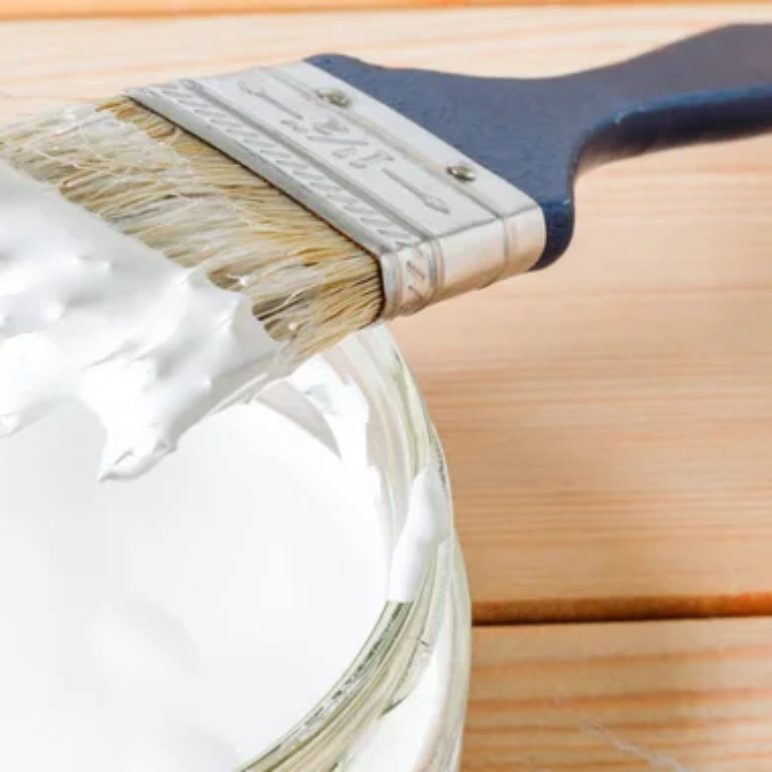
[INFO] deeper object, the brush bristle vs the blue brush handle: the blue brush handle
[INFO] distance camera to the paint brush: 10.9 inches
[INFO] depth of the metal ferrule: 10.8 inches
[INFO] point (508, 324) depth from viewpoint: 13.2 inches
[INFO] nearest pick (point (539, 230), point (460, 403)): point (539, 230)
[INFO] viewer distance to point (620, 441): 12.6 inches
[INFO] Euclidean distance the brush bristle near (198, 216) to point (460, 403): 2.9 inches
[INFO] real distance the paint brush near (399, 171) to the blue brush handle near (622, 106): 1.8 inches
